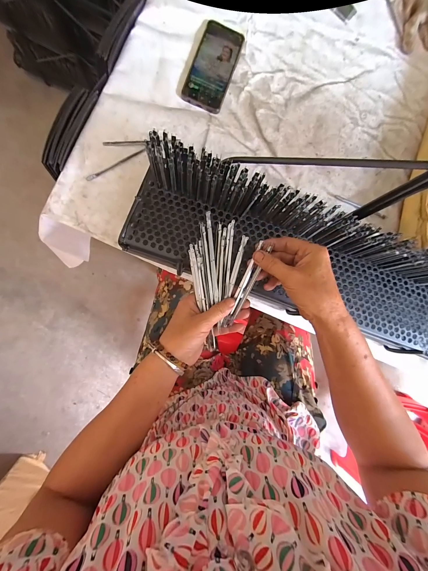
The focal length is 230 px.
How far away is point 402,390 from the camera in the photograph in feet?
3.73

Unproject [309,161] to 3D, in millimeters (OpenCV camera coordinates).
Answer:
(114, -148, 274)

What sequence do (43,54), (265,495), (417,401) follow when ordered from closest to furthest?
1. (265,495)
2. (43,54)
3. (417,401)

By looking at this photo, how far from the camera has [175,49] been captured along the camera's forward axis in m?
0.43

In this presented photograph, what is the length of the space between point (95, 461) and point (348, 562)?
0.25m

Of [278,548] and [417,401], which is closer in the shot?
[278,548]

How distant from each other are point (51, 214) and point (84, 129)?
0.518ft

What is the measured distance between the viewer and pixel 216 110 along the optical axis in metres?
0.44

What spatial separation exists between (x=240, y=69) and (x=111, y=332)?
36.18 inches

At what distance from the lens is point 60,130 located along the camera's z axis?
382 millimetres

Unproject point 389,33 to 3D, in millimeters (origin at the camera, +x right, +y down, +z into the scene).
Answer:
(385, -551, 503)

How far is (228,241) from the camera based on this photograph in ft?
1.06

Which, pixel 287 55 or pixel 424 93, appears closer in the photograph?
pixel 287 55

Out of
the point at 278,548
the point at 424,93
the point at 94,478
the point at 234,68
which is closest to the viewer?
the point at 278,548

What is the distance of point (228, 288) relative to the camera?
32.8 centimetres

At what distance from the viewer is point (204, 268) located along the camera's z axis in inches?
12.51

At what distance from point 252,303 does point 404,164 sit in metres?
0.28

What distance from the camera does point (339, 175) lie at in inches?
18.68

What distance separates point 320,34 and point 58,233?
678mm

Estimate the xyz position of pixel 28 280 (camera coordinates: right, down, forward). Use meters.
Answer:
(-0.748, -0.022, 0.927)

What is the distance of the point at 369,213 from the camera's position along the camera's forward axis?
31.3 centimetres

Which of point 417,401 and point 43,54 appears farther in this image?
point 417,401

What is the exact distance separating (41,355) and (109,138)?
0.91 metres
